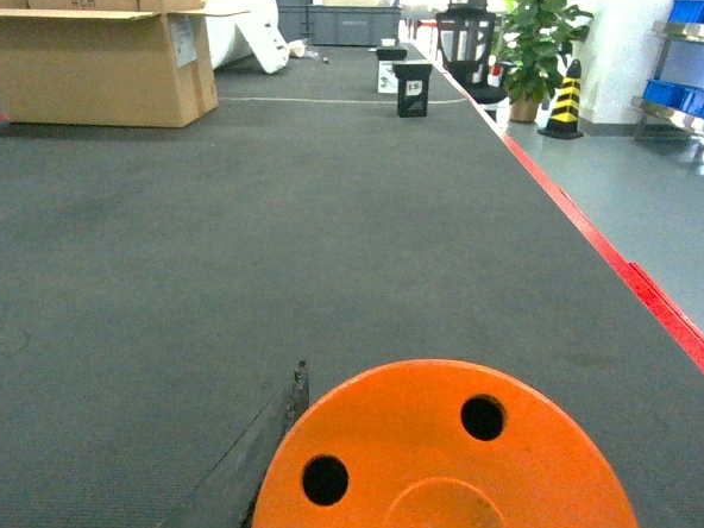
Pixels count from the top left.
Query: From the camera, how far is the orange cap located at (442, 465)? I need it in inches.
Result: 2.7 inches from the camera.
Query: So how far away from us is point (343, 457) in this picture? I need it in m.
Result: I'd say 0.068 meters.
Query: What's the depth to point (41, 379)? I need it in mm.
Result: Looks like 414 millimeters.
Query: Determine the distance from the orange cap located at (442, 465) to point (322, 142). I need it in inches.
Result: 41.8 inches or so.
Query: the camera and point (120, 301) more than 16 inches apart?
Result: yes
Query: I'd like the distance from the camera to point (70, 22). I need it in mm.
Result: Roughly 1060 millimeters.
